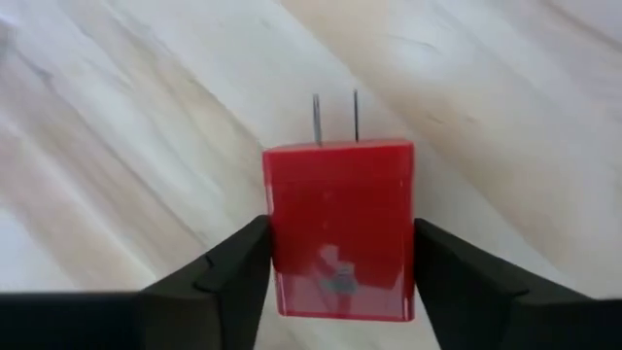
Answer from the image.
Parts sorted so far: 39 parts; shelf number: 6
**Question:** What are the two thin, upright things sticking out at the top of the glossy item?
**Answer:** Thin metal pins or leads

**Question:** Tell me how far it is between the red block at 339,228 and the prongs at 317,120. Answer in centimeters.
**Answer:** 4.5 centimeters

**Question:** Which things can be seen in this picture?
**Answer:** A shiny red boxy part with two thin metal pins, a pair of black gripper fingers, and a pale surface with brownish streaks.

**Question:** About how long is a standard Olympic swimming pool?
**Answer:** A standard Olympic swimming pool is 50 metres long.

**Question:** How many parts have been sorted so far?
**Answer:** 39 parts

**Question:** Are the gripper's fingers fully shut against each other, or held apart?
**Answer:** Held apart, partly open

